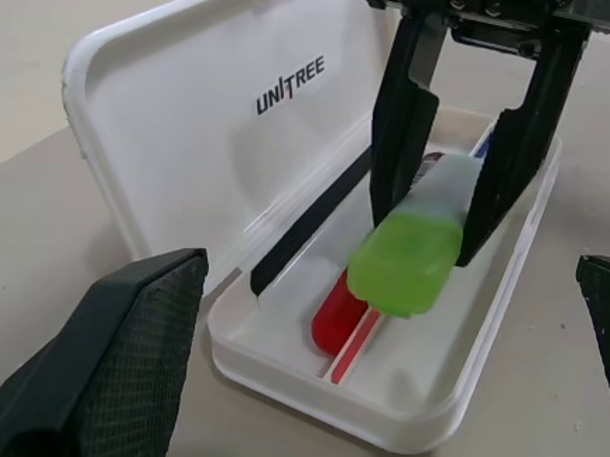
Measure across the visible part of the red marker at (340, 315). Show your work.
True size ≈ 1.4 cm
Endpoints: (322, 304), (356, 325)
Size in pixels = √((356 - 322)² + (325 - 304)²) = 40 px
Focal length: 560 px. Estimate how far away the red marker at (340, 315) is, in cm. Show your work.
Distance = focal length × true size / size in pixels = 560 × 1.4 / 40 = 19.6 cm
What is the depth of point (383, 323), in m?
0.198
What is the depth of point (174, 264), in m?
0.090
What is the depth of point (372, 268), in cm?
16.5
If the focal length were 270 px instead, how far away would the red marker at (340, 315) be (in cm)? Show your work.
Distance = focal length × true size / size in pixels = 270 × 1.4 / 40 = 9.4 cm
